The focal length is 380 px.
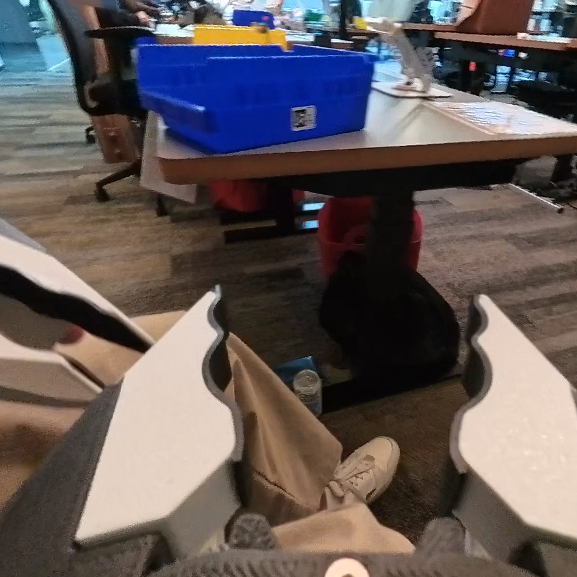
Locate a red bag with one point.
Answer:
[357,232]

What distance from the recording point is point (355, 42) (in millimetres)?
1458

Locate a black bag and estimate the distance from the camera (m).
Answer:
(386, 320), 0.835 m

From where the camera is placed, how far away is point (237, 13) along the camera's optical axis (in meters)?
2.637

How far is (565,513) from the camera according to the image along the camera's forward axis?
0.052 meters

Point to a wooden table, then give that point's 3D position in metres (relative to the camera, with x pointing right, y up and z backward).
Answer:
(386,159), at (0.156, 0.188, -0.567)

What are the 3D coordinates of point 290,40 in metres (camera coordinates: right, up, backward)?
(0.038, 0.888, -1.488)

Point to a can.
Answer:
[306, 388]

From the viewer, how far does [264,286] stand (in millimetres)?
1497

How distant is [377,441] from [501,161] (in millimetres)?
619

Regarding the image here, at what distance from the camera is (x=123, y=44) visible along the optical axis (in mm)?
1752

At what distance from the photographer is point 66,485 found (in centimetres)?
7.0

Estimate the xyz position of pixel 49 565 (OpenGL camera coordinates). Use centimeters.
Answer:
(-3.4, -4.1, -5.8)

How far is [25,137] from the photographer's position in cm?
340.2

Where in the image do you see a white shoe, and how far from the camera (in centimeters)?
[362, 471], 71.8 centimeters

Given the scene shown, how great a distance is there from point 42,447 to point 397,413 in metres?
0.838

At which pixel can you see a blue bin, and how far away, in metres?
[254, 96], 0.516 metres

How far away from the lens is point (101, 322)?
18.7 cm
